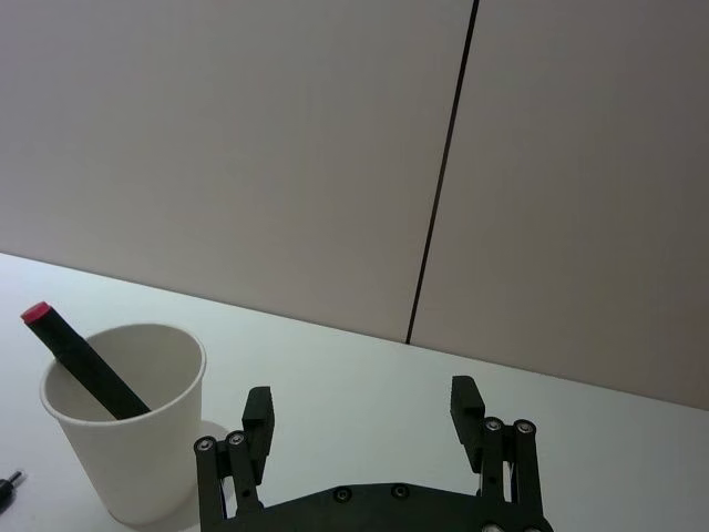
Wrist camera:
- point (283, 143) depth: 413 millimeters
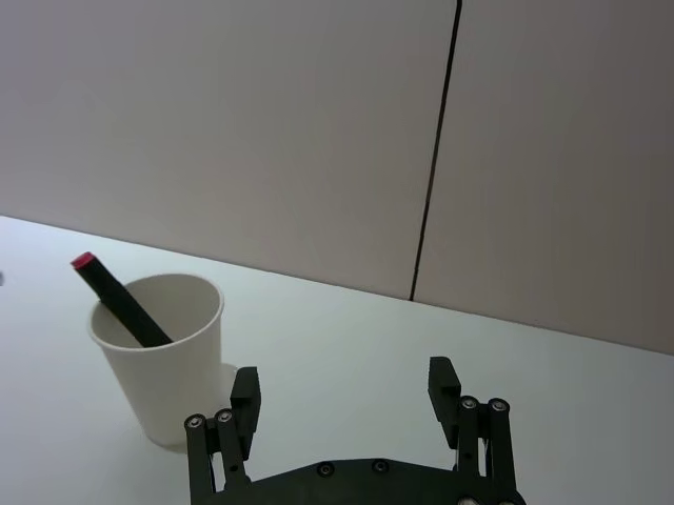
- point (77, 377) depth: 383 millimeters
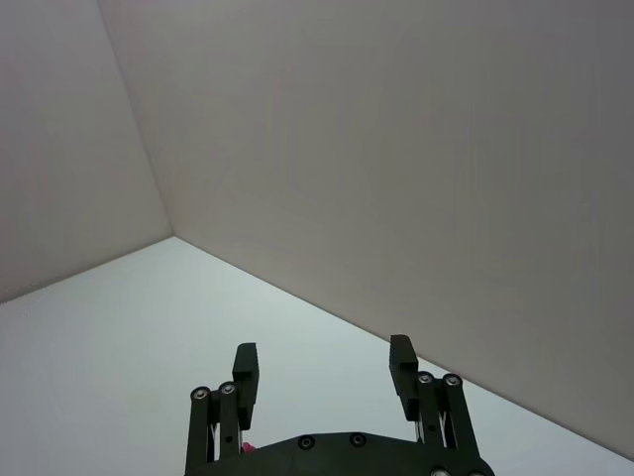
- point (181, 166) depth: 778 millimeters
